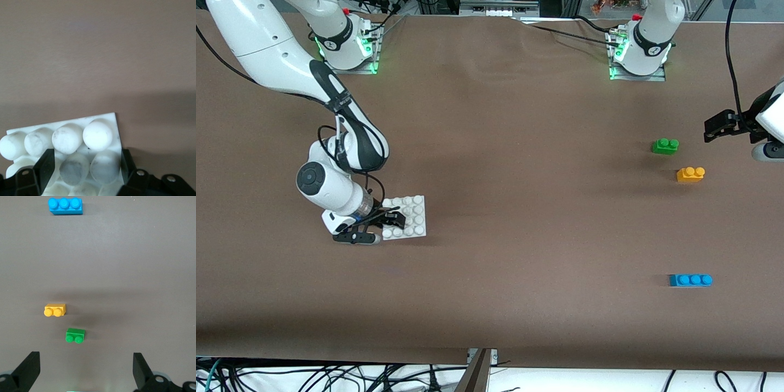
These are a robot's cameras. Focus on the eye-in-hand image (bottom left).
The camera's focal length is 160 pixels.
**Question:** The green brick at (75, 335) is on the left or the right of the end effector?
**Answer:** Left

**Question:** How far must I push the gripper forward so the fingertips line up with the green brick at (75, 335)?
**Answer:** About 37.2 centimeters

